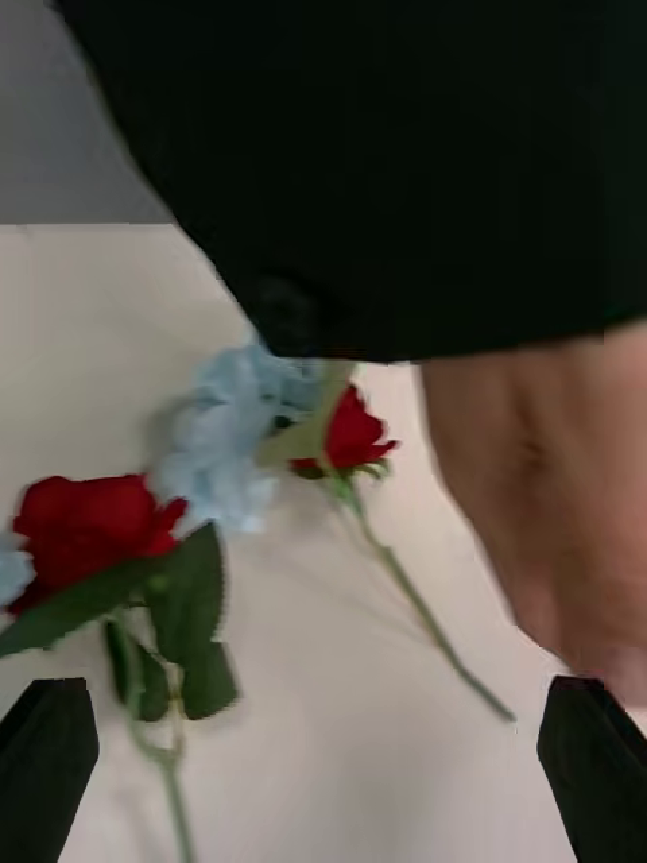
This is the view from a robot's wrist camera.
- Verify: width of the dark leaf at (209, 681) > 1 cm? Reply YES or NO.
- YES
- Estimate, in the real 3D scene, the distance from the red flower at (66, 531) to the dark leaf at (209, 681). Measure in centimetres.
- 10.2 cm
- Which lies at the greater depth: the red flower at (66, 531) or the blue hydrangea at (212, 451)?
- the blue hydrangea
